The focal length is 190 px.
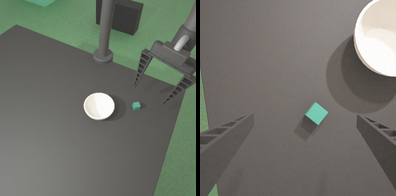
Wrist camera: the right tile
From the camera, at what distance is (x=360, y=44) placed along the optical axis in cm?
24.9

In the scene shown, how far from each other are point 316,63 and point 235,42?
0.365 ft

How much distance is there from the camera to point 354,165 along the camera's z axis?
0.247 metres

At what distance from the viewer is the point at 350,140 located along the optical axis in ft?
0.816

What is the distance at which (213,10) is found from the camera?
0.252 metres

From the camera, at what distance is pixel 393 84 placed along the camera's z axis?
256mm

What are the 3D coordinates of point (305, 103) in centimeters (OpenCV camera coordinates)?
(0.9, 0.7, 24.9)

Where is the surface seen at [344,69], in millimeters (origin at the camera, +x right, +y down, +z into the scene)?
(65, -39, 254)

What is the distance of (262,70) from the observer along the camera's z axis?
250 mm

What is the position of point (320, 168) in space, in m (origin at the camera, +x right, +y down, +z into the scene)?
(0.030, 0.094, 0.245)

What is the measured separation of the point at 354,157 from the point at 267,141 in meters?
0.119

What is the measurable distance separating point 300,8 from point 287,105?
0.447 ft

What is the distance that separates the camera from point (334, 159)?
0.246m

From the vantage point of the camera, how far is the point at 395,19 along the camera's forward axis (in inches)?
9.67

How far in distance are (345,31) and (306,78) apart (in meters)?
0.087

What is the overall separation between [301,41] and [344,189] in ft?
0.682

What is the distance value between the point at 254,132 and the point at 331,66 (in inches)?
5.36

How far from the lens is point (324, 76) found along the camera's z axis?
252 mm
